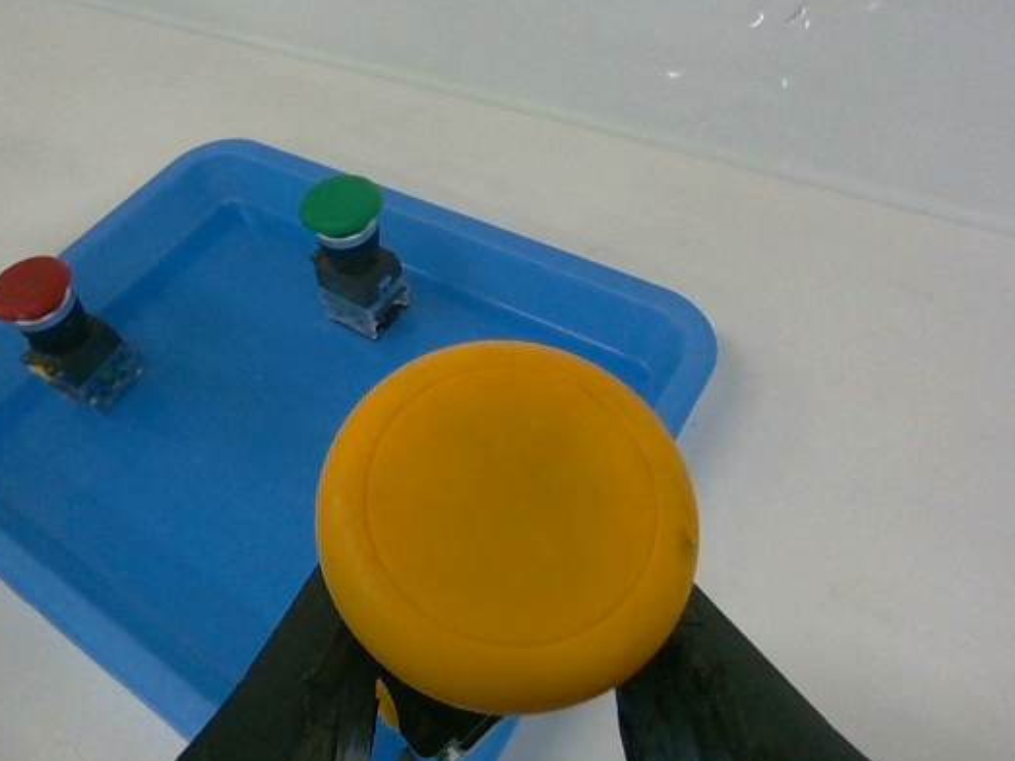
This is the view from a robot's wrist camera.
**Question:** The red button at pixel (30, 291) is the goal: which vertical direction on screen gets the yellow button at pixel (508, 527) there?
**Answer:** Up

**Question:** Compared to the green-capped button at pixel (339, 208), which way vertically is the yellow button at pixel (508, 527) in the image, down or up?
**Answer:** Down

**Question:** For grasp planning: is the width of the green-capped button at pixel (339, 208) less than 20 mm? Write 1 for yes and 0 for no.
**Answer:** 0

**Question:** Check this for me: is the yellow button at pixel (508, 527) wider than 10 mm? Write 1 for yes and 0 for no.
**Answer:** 1

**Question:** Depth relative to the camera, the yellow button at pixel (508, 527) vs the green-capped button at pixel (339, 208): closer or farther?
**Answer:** Closer

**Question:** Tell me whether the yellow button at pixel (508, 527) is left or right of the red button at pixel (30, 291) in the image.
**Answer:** Right

